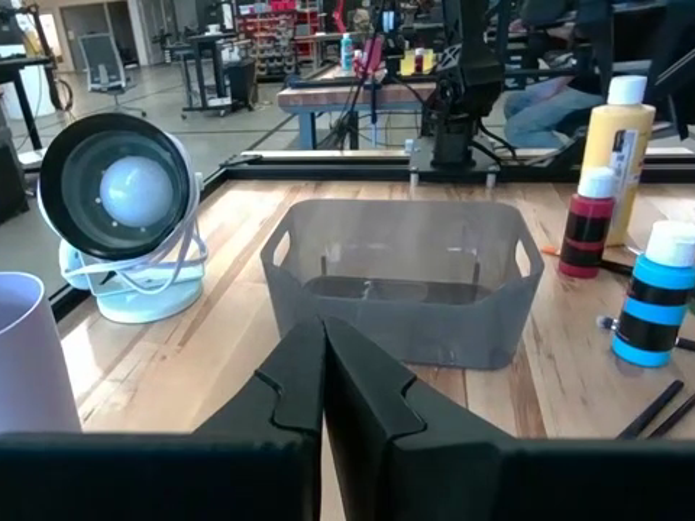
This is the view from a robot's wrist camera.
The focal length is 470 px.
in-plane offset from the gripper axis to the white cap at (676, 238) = Right 23.8 centimeters, down 2.8 centimeters
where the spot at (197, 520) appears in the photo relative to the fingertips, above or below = Below
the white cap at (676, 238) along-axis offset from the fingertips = 18.3 centimeters
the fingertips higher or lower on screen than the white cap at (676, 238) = Lower
